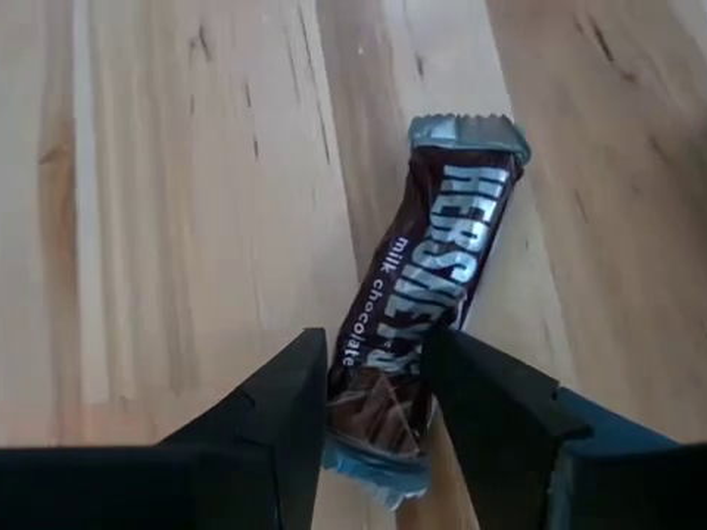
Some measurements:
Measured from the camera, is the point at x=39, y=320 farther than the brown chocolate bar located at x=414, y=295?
Yes.
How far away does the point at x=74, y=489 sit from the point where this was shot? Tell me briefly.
Estimated at 3.5 centimeters.
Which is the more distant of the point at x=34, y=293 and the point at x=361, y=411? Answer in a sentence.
That's the point at x=34, y=293.
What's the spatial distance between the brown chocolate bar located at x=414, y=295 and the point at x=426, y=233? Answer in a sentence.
I'd say 1.1 centimeters.
